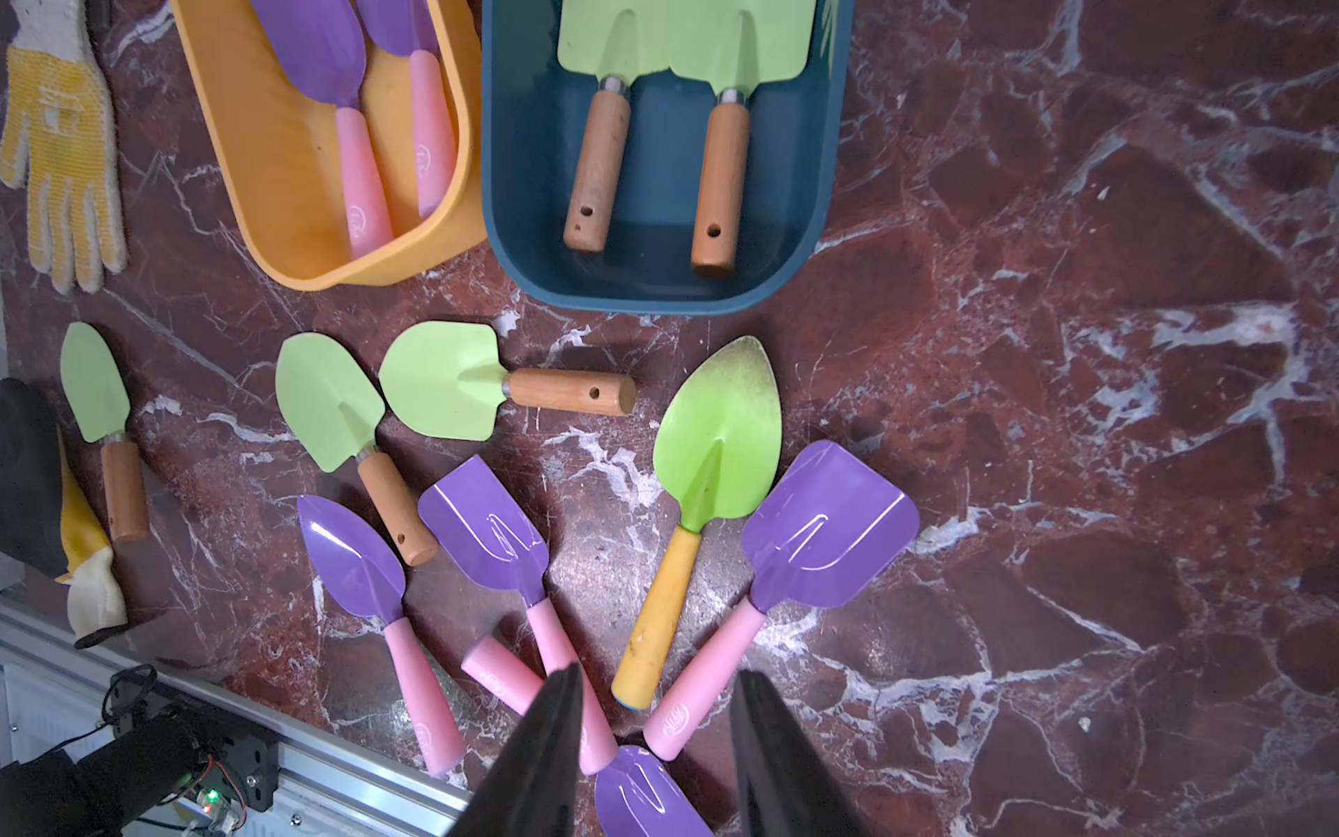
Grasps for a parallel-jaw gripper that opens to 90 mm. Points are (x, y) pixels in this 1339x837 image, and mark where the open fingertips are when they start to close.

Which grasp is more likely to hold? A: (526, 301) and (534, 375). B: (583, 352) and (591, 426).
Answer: B

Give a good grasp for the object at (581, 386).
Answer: [[573, 425], [575, 352]]

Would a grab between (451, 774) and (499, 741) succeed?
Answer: No

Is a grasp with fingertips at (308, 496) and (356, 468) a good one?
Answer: No

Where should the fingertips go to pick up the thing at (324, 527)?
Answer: [[384, 644], [432, 615]]

